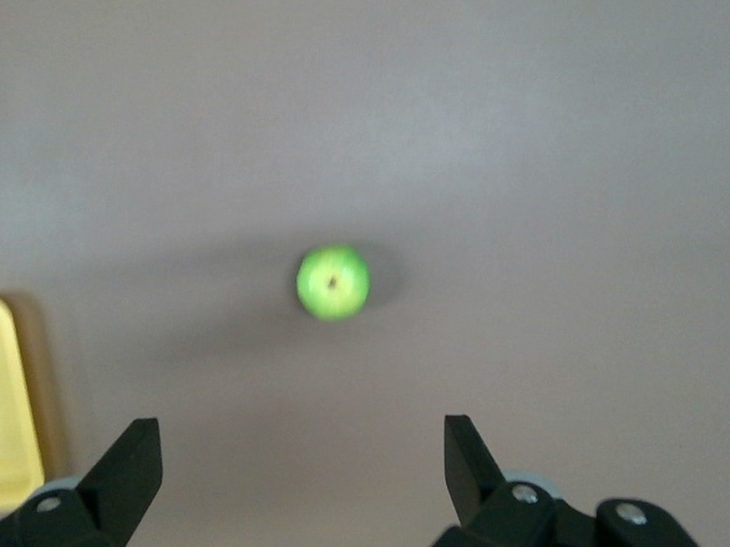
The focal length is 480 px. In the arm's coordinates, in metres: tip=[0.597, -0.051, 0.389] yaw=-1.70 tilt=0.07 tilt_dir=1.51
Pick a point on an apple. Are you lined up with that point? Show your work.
Apple: at (333, 282)
Going straight down, the gripper lands at: (343, 270)
Error right in the picture: about -0.010 m
Error up in the picture: about -0.011 m
Picture right, in the arm's axes = (cos(yaw), sin(yaw)) = (cos(-1.70), sin(-1.70)) = (-0.129, -0.992)
Picture up, in the arm's axes = (-sin(yaw), cos(yaw)) = (0.992, -0.129)
Move = error right * picture right + error up * picture up = -0.010 * (-0.129, -0.992) + (-0.011) * (0.992, -0.129) = (-0.010, 0.011) m
Target = tip + move = (0.597, -0.051) + (-0.010, 0.011) = (0.587, -0.040) m
Distance to move = sqrt((-0.010)^2 + 0.011^2) = 0.015 m
Lined up (within 0.02 m)? 0.015 < 0.02, so yes
